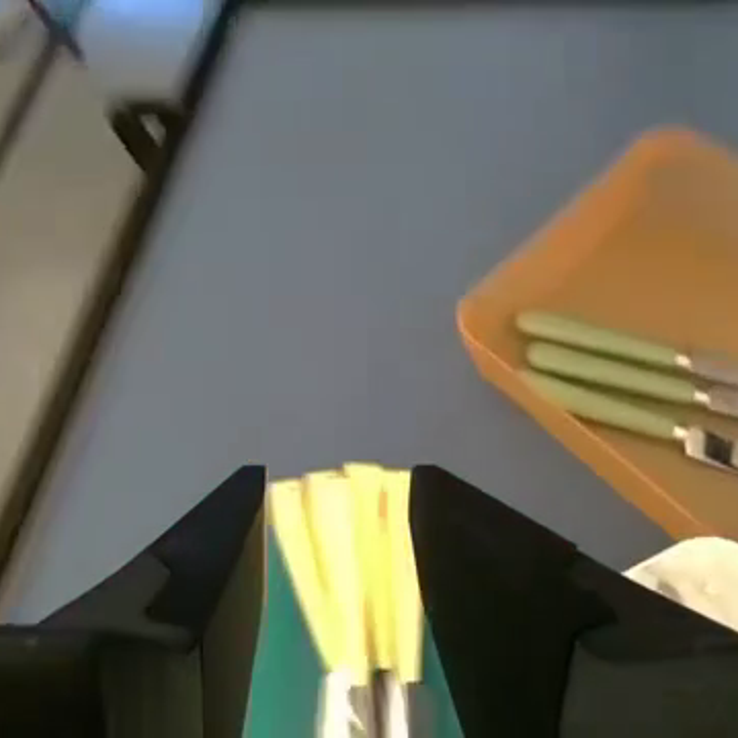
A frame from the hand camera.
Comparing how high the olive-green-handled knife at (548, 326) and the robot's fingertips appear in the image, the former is higher.
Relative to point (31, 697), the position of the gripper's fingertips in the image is higher.
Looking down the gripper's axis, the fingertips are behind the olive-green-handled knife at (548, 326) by 0.322 m.
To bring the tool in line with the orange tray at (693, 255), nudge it right.
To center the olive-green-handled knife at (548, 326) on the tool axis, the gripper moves 0.167 m right and 0.062 m down.
